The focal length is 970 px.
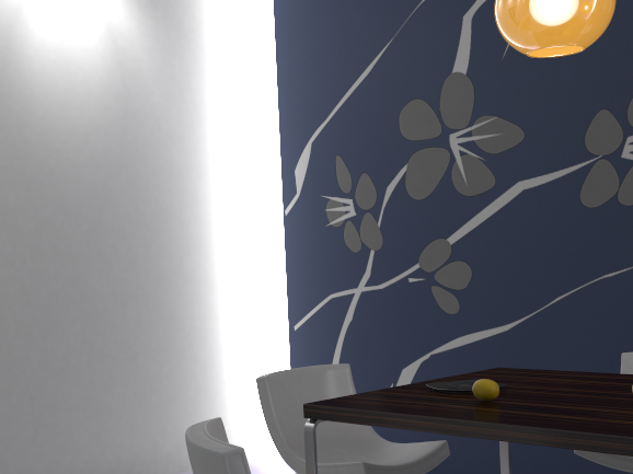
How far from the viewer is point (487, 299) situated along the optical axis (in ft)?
16.8

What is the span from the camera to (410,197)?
5441 mm

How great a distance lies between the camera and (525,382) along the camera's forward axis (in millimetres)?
3445

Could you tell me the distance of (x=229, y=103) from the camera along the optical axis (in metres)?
6.24

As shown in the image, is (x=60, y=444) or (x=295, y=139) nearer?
(x=60, y=444)

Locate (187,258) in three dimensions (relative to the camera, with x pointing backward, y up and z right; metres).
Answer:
(-5.92, -0.13, -0.79)

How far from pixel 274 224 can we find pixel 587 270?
7.70 feet

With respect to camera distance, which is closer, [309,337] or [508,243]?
[508,243]

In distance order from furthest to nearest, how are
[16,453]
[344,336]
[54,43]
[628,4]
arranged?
1. [344,336]
2. [54,43]
3. [16,453]
4. [628,4]

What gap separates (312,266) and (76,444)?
1.77m

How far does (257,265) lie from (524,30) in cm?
354

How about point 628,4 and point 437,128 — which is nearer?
point 628,4

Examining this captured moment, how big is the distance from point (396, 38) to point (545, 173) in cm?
120

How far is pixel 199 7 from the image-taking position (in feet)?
20.0

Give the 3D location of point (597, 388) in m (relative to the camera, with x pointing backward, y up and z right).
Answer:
(-3.24, -0.50, 0.91)

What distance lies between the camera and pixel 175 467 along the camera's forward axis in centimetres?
575

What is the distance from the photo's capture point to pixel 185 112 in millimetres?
5967

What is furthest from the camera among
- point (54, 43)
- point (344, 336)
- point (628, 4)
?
point (344, 336)

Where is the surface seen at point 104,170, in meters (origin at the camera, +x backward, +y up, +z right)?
(-5.50, 0.38, -1.21)

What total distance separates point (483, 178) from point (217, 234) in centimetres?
180

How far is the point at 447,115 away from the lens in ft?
17.3

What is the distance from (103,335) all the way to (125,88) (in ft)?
4.75

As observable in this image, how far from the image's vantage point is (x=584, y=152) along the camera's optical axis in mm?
4743
